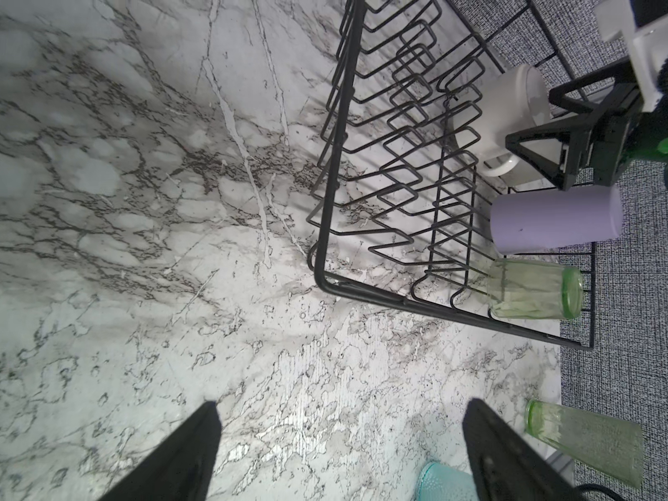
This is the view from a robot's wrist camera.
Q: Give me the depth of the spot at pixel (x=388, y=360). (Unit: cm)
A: 31.1 cm
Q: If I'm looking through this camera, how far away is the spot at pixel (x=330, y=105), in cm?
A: 28.3 cm
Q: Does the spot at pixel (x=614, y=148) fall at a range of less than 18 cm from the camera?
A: no
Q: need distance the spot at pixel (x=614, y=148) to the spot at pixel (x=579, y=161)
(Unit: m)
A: 0.024 m
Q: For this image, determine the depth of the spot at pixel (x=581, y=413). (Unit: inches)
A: 17.7 in
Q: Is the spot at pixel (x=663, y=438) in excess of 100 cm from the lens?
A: no
